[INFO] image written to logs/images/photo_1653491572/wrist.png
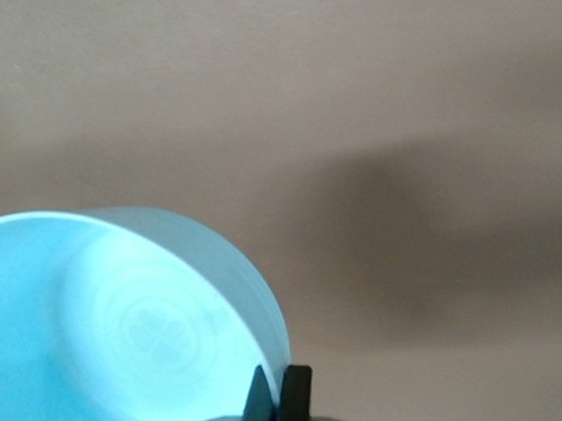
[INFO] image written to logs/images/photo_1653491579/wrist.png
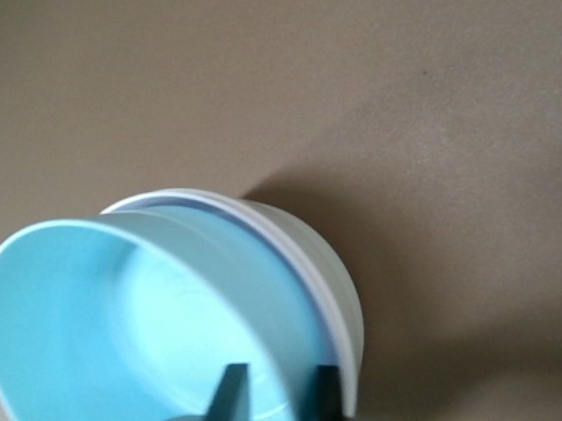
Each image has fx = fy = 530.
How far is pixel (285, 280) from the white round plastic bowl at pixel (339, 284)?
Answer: roughly 2.8 centimetres
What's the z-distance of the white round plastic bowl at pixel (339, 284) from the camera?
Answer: Estimated at 18.8 centimetres.
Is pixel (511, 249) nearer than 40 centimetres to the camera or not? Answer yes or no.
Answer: yes
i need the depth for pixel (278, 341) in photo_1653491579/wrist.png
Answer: Approximately 14.9 centimetres.
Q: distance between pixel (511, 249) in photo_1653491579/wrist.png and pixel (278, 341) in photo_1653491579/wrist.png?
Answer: 8.6 centimetres
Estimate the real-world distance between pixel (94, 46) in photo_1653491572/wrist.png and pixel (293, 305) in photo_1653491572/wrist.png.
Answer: Somewhere around 19.5 centimetres.
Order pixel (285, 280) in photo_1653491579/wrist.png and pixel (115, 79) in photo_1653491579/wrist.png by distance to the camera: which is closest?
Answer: Pixel (285, 280) in photo_1653491579/wrist.png is closer to the camera.
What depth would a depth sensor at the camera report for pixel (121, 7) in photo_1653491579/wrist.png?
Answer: Looks like 26.3 centimetres.
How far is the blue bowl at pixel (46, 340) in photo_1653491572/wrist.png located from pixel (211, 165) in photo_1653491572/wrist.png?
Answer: The distance is about 14.6 centimetres.
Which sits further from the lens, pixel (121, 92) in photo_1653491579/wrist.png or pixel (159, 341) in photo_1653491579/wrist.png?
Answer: That would be pixel (121, 92) in photo_1653491579/wrist.png.
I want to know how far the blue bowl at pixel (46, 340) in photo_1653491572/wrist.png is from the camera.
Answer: About 19.6 centimetres from the camera.
